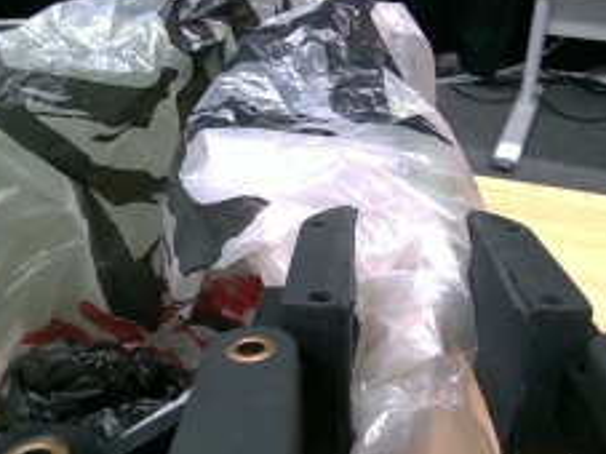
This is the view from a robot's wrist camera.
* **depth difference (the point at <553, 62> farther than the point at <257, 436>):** 180 cm
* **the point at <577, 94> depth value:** 178 cm
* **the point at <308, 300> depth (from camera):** 7 cm
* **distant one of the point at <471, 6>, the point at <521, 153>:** The point at <471, 6>
